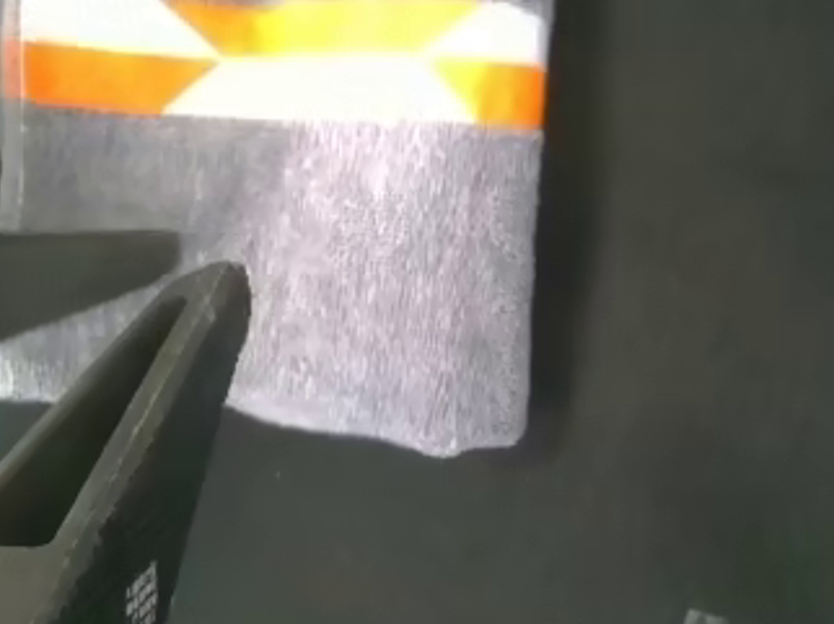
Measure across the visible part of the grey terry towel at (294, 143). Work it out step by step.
Real size ≈ 15.0 cm
Edges: (1, 123), (536, 160)
Size in the image = √((536 − 1)² + (160 − 123)²) = 536 px
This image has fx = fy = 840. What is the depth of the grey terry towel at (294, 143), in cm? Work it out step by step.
Depth = focal length × real size / size in the image = 840 × 15.0 / 536 = 23.5 cm
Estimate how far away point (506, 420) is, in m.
0.24
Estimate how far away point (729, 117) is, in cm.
25.2
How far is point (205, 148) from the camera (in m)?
0.24
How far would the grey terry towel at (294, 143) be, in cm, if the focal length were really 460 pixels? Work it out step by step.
Depth = focal length × real size / size in the image = 460 × 15.0 / 536 = 12.9 cm
